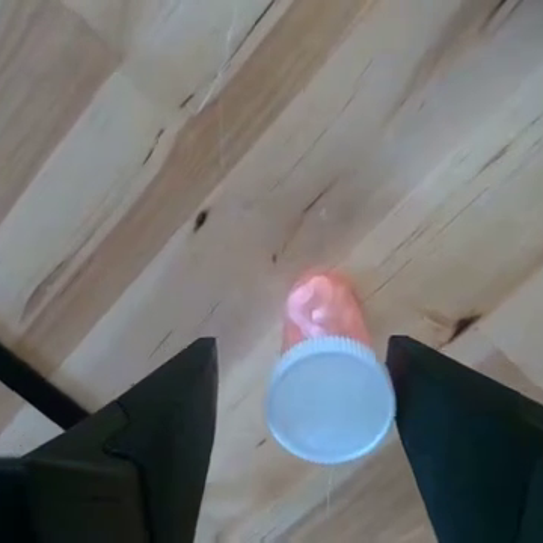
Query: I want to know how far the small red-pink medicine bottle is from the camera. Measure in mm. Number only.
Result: 100
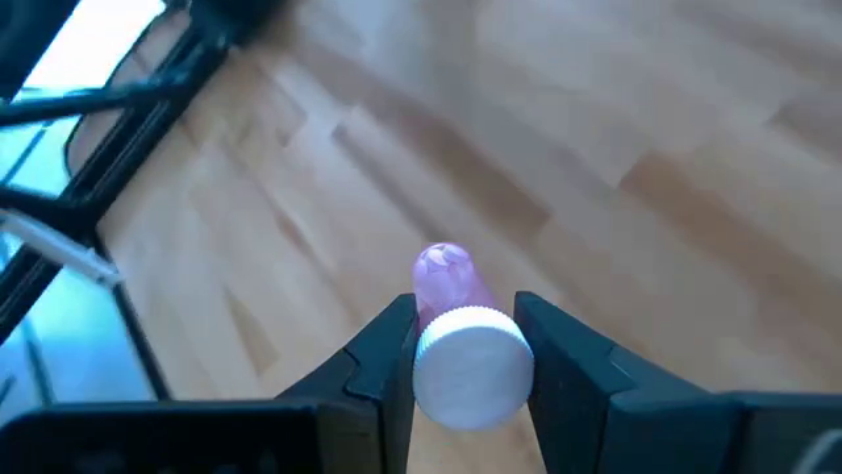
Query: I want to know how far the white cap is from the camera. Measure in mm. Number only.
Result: 85
